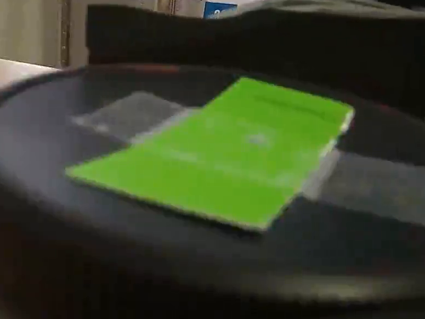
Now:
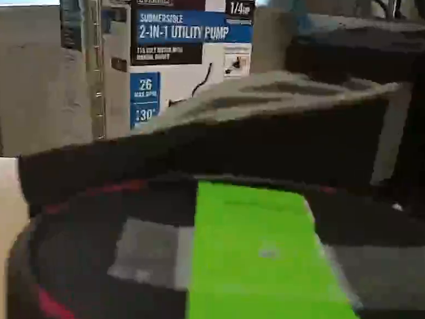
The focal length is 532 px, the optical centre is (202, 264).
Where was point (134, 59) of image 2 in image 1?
out of view
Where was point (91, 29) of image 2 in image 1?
out of view
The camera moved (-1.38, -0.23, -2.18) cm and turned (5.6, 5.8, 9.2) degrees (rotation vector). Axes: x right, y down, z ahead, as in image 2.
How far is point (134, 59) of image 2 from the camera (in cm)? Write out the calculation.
Match in image 1: out of view, so can't triangulate
Depth by eye ≈ 65.9 cm
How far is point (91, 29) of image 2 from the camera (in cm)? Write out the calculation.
Match in image 1: out of view, so can't triangulate
Depth by eye ≈ 57.9 cm
